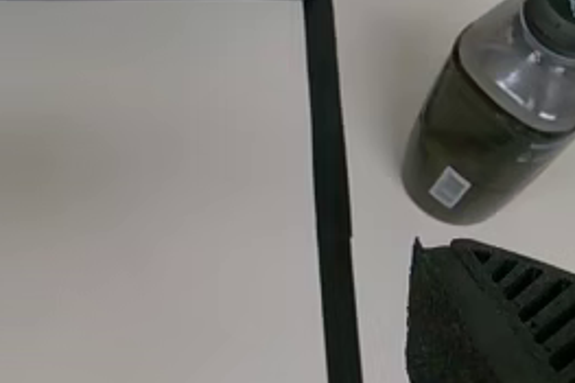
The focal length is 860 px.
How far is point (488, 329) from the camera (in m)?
0.094
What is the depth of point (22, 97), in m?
0.500
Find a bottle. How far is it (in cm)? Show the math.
Location: (514, 95)
Edge pixels: (460, 33), (572, 141)
Apparent size = √((572 - 460)² + (141 - 33)²) = 156 px
Real size ≈ 6.9 cm
Depth = focal length × real size / apparent size = 860 × 6.9 / 156 = 38.0 cm
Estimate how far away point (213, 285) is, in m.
0.457
